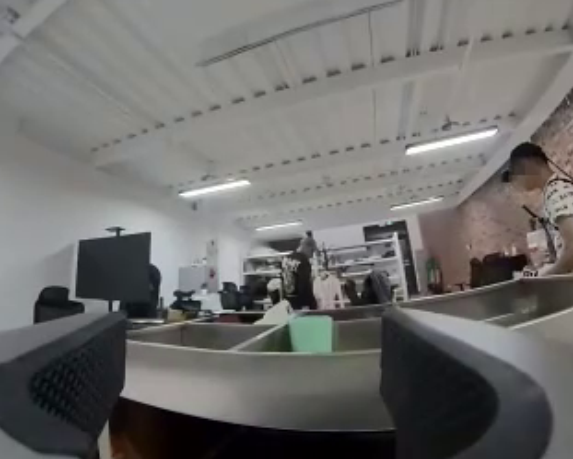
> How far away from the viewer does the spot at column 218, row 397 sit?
28 cm.
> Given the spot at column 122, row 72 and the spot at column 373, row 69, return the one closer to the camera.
The spot at column 122, row 72.
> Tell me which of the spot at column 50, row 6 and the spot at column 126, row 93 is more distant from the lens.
The spot at column 126, row 93.
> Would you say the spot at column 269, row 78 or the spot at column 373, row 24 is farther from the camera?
The spot at column 269, row 78.
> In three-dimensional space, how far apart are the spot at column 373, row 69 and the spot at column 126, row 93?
251 cm.
